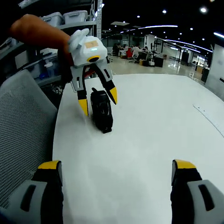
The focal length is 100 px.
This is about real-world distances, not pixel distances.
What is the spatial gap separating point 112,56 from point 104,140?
601.3 centimetres

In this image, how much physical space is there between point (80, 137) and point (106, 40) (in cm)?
655.5

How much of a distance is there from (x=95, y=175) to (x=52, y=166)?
0.367 feet

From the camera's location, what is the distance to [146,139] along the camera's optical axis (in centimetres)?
23.2

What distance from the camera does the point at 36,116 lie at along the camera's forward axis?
236mm

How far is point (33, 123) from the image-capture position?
0.213 metres

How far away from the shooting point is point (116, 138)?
23.9cm

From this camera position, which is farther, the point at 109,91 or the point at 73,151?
the point at 109,91

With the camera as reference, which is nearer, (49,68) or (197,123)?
(197,123)

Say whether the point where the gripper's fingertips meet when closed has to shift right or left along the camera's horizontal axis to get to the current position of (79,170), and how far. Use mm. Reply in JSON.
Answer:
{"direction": "left", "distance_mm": 82}

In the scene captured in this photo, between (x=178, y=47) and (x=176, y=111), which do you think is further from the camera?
(x=178, y=47)

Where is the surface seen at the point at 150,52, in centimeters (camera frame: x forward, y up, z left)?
(401.4, 300.3, -187.1)

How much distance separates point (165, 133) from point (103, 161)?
0.184 metres

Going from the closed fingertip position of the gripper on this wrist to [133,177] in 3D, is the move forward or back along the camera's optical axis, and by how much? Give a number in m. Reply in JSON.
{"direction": "forward", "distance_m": 0.037}

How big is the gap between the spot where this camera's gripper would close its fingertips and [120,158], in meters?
0.082

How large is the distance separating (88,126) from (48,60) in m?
1.129

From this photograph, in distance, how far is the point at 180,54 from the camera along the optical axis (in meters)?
4.133

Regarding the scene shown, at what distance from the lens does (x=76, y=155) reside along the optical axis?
19.9 cm

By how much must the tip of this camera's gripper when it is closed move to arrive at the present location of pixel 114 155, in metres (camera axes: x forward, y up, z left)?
(0.079, -0.030, 0.006)

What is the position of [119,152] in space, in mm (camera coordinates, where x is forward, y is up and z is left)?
(208, -91, -17)

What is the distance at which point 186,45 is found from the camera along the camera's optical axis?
3.634 m

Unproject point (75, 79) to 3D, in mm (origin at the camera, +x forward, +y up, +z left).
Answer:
(220, 79, 90)

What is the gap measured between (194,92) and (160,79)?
271mm

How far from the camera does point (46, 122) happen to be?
10.79 inches

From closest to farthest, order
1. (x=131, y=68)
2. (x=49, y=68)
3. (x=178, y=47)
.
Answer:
(x=49, y=68) < (x=131, y=68) < (x=178, y=47)

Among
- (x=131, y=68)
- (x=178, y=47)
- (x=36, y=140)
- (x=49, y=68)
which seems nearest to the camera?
(x=36, y=140)

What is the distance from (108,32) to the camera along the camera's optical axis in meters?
4.672
